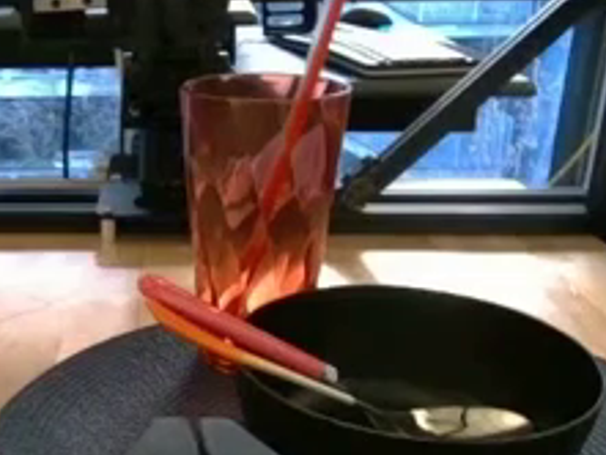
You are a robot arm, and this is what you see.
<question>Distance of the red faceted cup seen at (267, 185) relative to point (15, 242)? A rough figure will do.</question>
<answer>about 0.30 metres</answer>
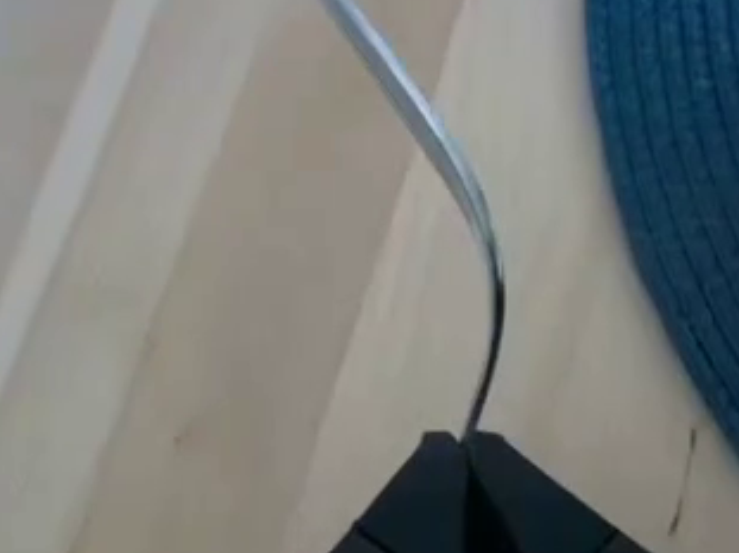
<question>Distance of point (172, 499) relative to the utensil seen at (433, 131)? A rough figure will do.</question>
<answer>about 0.10 metres</answer>
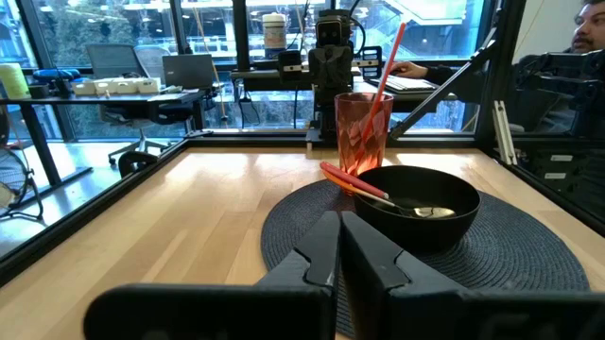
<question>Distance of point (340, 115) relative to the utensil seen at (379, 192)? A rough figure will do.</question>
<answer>about 0.14 metres</answer>
